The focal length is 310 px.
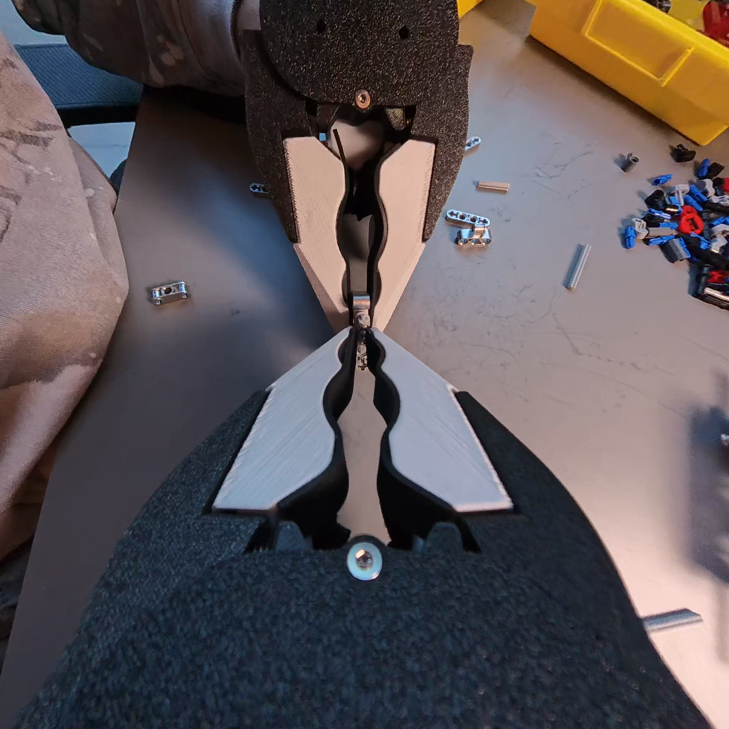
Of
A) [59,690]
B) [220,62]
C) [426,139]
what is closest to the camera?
[59,690]

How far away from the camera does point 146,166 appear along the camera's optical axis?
0.229m

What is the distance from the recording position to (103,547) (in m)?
0.155

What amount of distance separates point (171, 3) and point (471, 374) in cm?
28.8

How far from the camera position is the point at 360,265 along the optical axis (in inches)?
8.30

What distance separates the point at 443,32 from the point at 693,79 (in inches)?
9.79

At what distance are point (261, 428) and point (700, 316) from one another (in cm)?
28.6

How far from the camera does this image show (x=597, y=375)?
0.628 feet

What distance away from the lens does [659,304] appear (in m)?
0.208

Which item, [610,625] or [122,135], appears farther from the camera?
[122,135]

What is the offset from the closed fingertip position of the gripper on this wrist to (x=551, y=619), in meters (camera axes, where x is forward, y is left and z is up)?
(-0.107, -0.028, -0.052)

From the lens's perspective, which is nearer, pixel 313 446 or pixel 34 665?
pixel 313 446

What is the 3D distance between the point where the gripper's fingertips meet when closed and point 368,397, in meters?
0.046

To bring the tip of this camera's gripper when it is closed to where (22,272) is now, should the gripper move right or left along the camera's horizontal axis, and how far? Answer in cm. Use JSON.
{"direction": "left", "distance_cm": 16.6}

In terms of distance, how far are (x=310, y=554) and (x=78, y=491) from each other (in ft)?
0.600

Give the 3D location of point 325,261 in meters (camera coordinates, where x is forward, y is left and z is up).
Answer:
(0.148, 0.019, 0.050)

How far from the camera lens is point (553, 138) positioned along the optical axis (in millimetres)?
251

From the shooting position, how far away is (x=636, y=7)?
0.721ft

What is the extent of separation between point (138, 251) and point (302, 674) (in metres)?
0.250

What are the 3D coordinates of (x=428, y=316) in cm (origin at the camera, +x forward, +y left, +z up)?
(20.0, -4.2, 3.2)

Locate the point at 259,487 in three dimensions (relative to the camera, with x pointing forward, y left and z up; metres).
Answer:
(0.068, 0.023, -0.027)

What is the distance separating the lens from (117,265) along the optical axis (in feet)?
0.641

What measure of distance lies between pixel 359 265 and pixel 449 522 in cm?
18.0

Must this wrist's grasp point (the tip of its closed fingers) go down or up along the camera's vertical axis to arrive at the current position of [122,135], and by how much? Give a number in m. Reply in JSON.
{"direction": "up", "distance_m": 0.294}

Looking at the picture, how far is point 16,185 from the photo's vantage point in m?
0.154

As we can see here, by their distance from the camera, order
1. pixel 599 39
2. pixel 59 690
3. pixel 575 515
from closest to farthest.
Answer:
pixel 59 690
pixel 575 515
pixel 599 39
